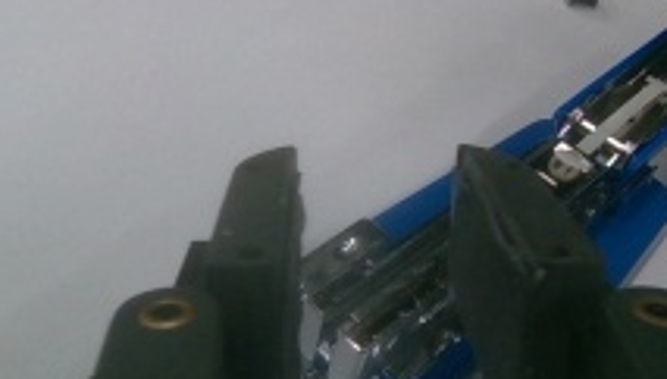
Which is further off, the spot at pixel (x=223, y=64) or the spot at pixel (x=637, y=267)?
the spot at pixel (x=223, y=64)

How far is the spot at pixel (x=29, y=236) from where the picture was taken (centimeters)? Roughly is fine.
around 16 centimetres

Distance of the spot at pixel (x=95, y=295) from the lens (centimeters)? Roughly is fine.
around 16 centimetres

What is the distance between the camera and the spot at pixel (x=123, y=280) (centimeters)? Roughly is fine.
around 16 centimetres

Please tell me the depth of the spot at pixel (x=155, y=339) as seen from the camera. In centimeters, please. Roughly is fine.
around 7 centimetres

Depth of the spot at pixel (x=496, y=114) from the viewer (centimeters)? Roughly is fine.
around 23 centimetres

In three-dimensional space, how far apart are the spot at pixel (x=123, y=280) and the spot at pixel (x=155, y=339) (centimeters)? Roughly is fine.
around 10 centimetres

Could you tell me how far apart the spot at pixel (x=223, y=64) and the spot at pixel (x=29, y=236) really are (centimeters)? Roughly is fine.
around 9 centimetres

